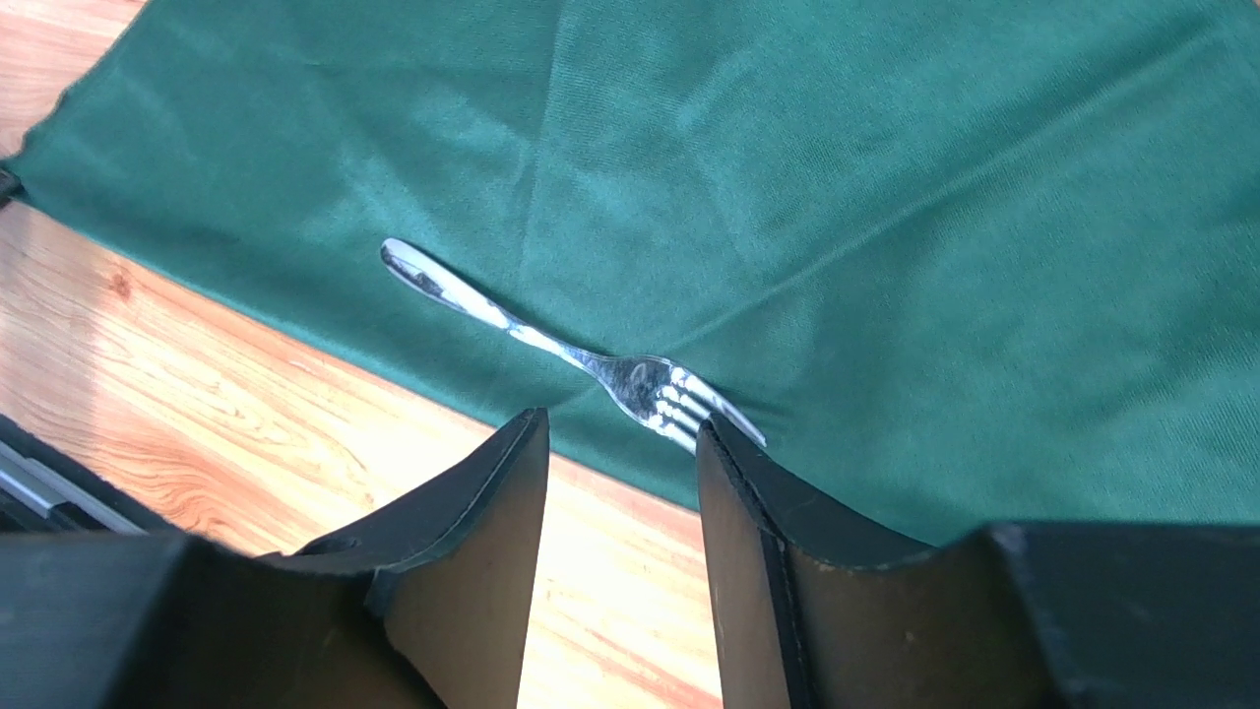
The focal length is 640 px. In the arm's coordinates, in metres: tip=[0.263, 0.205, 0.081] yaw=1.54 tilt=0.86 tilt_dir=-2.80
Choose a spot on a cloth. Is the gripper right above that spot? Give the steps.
Cloth: at (894, 205)
Going straight down, the gripper lands at: (697, 386)
Offset right in the picture ≈ 0.057 m
Offset up in the picture ≈ 0.055 m
Picture right, in the arm's axes = (cos(yaw), sin(yaw)) = (cos(1.54), sin(1.54)) = (0.031, 1.000)
Picture up, in the arm's axes = (-sin(yaw), cos(yaw)) = (-1.000, 0.031)
Move = offset right × picture right + offset up × picture up = 0.057 × (0.031, 1.000) + 0.055 × (-1.000, 0.031) = (-0.053, 0.059) m
Goal = tip + move = (0.263, 0.205) + (-0.053, 0.059) = (0.210, 0.264) m
Length of the move = √((-0.053)² + 0.059²) = 0.079 m
Lined up (within 0.02 m)? 0.079 ≥ 0.02, so no
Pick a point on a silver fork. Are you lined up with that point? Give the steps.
Silver fork: at (658, 392)
Going straight down, the gripper lands at: (697, 386)
Offset right in the picture ≈ -0.013 m
Offset up in the picture ≈ -0.002 m
Picture right, in the arm's axes = (cos(yaw), sin(yaw)) = (cos(1.54), sin(1.54)) = (0.031, 1.000)
Picture up, in the arm's axes = (-sin(yaw), cos(yaw)) = (-1.000, 0.031)
Move = offset right × picture right + offset up × picture up = -0.013 × (0.031, 1.000) + (-0.002) × (-1.000, 0.031) = (0.002, -0.013) m
Goal = tip + move = (0.263, 0.205) + (0.002, -0.013) = (0.265, 0.192) m
Length of the move = √(0.002² + (-0.013)²) = 0.013 m
Lined up (within 0.02 m)? 0.013 < 0.02, so yes
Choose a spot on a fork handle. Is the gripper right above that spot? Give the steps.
Fork handle: at (409, 262)
Going straight down, the gripper lands at: (697, 386)
Offset right in the picture ≈ -0.117 m
Offset up in the picture ≈ 0.043 m
Picture right, in the arm's axes = (cos(yaw), sin(yaw)) = (cos(1.54), sin(1.54)) = (0.031, 1.000)
Picture up, in the arm's axes = (-sin(yaw), cos(yaw)) = (-1.000, 0.031)
Move = offset right × picture right + offset up × picture up = -0.117 × (0.031, 1.000) + 0.043 × (-1.000, 0.031) = (-0.047, -0.116) m
Goal = tip + move = (0.263, 0.205) + (-0.047, -0.116) = (0.216, 0.089) m
Length of the move = √((-0.047)² + (-0.116)²) = 0.125 m
Lined up (within 0.02 m)? 0.125 ≥ 0.02, so no
